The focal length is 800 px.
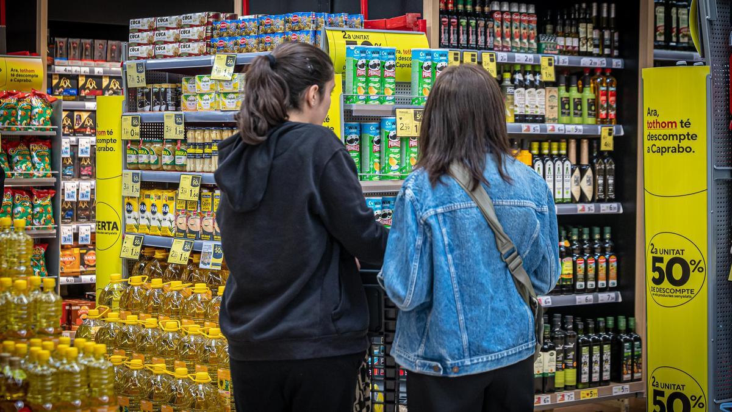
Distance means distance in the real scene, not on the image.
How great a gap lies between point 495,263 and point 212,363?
1.94m

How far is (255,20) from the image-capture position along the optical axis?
175 inches

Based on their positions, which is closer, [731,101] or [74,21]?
[731,101]

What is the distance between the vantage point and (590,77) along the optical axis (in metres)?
5.50

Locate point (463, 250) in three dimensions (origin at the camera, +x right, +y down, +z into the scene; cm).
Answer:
(27, 12, 219)

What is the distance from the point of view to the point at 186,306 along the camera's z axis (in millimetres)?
4102

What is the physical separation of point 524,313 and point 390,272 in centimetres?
41

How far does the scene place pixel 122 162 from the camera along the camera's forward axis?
4.84 m

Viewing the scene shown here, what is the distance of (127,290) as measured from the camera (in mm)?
4383

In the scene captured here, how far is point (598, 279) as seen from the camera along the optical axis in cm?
541

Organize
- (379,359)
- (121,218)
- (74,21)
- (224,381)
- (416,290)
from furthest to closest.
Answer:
1. (74,21)
2. (121,218)
3. (224,381)
4. (379,359)
5. (416,290)

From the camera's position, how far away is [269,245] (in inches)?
87.8

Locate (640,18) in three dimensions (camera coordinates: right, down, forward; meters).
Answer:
(1.80, -1.23, 5.27)

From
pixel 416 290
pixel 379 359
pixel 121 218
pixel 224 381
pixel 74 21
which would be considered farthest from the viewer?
pixel 74 21

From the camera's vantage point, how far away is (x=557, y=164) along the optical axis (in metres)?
5.22

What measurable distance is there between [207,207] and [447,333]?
2483 mm

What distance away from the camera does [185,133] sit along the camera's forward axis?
4.66 metres

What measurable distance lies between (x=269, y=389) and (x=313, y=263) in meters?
0.38

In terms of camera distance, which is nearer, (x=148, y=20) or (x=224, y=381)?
(x=224, y=381)

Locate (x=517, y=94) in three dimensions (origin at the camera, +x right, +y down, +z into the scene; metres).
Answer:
(0.96, -0.70, 5.08)

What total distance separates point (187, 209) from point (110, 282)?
2.23 ft

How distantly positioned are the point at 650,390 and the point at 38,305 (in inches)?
132

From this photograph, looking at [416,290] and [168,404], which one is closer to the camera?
[416,290]
